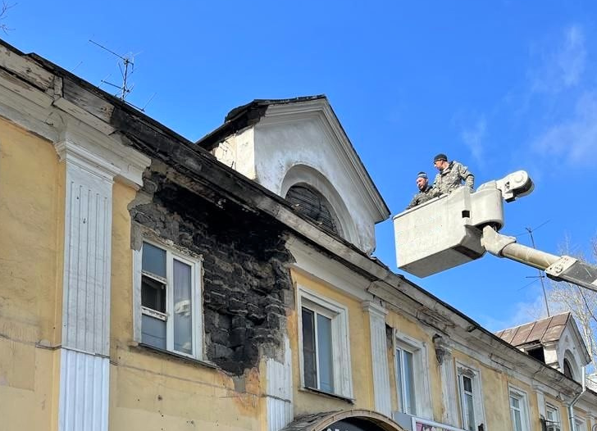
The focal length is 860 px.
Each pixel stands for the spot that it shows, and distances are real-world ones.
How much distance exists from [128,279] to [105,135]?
1.56 m

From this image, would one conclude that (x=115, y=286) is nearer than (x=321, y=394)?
Yes

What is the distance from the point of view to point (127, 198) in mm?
9584

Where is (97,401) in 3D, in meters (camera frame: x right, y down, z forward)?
(-1.93, 1.78, 8.26)

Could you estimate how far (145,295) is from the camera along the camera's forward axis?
979 cm

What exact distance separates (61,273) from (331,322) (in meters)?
5.59

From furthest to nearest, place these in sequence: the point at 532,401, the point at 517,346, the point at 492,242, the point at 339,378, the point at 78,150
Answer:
the point at 517,346, the point at 532,401, the point at 339,378, the point at 78,150, the point at 492,242

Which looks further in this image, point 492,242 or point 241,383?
point 241,383

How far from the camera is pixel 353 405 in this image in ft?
41.2

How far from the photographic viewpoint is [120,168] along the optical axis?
9.42 metres

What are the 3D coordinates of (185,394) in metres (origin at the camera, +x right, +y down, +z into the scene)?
(-1.26, 2.00, 9.59)

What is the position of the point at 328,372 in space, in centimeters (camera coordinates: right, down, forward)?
(44, 230, 1261)

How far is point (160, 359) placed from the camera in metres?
9.37

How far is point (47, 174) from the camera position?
8638 mm

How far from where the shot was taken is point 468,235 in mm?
7396

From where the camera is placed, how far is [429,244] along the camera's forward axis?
7466mm

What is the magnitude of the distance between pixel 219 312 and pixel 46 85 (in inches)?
143

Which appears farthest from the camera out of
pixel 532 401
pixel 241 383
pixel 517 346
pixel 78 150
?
pixel 517 346

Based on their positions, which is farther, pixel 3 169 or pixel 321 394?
pixel 321 394

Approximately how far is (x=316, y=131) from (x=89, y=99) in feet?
22.0

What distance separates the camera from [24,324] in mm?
7916

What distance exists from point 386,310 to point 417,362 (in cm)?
156

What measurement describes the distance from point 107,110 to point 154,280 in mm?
2056
